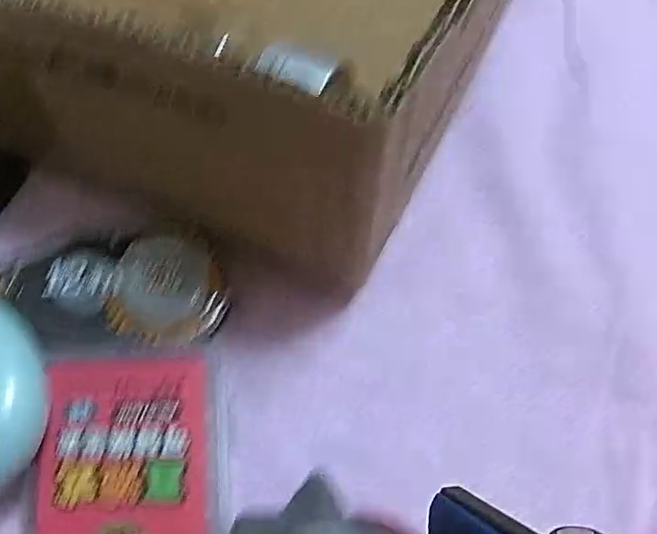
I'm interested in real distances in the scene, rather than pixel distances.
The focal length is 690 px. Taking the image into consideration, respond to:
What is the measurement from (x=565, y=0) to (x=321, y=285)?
0.601 ft

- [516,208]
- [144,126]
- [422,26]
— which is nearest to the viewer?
[144,126]

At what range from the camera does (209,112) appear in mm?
150

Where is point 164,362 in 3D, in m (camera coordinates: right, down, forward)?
(-0.043, 0.025, 0.177)

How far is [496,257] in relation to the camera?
209 millimetres

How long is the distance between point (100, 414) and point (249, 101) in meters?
0.089

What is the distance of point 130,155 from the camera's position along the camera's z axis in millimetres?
182

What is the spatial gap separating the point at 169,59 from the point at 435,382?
110 millimetres

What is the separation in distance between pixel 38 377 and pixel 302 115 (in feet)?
0.295

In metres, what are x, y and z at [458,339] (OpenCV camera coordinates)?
(0.038, 0.020, 0.195)

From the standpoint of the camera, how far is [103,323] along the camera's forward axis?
0.595 ft

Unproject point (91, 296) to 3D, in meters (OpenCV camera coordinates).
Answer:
(-0.066, 0.008, 0.184)

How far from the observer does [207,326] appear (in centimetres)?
18.4

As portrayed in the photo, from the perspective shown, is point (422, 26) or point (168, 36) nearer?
point (168, 36)

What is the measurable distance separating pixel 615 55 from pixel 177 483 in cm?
23.6

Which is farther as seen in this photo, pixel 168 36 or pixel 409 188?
pixel 409 188

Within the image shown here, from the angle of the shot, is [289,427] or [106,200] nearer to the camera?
[289,427]

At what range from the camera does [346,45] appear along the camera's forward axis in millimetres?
235

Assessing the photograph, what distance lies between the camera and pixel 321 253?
0.181 metres

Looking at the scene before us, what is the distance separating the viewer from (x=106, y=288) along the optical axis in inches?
7.28

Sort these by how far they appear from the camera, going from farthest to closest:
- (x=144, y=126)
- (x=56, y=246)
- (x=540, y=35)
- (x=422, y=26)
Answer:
(x=540, y=35) > (x=422, y=26) > (x=56, y=246) > (x=144, y=126)

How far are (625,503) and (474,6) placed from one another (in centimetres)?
13.8

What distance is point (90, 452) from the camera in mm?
163
